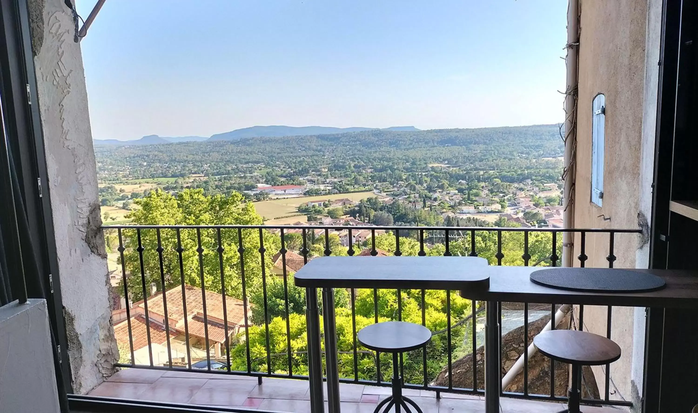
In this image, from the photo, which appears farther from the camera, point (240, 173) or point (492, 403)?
point (240, 173)

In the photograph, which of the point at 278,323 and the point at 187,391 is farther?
the point at 278,323

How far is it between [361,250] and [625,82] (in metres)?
3.84

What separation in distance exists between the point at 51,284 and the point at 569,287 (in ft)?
8.75

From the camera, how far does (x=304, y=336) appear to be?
10789 mm

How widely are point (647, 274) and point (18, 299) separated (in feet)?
6.72

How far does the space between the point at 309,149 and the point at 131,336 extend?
9743 mm

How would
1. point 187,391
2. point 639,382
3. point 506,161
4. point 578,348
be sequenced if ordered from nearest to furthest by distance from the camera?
1. point 578,348
2. point 639,382
3. point 187,391
4. point 506,161

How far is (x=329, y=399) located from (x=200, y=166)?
12861 mm

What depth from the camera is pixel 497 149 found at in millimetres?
9258

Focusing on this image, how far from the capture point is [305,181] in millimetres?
11438

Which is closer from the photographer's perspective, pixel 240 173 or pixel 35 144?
pixel 35 144

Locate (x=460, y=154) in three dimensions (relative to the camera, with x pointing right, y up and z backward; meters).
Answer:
(2.34, 1.08, -9.09)

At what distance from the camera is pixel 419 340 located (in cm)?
172

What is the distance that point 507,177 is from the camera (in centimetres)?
854

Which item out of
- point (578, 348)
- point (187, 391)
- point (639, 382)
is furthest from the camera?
point (187, 391)

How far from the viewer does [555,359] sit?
157 centimetres

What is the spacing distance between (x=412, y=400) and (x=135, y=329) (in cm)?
1269

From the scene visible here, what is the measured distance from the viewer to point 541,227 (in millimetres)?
2221

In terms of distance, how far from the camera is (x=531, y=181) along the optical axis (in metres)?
7.73

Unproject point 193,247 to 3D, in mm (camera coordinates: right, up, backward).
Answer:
(-5748, -1507, -15938)

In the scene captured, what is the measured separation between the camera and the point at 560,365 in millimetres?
5102

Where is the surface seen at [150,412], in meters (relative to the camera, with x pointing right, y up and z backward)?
(-1.10, -1.14, -2.38)
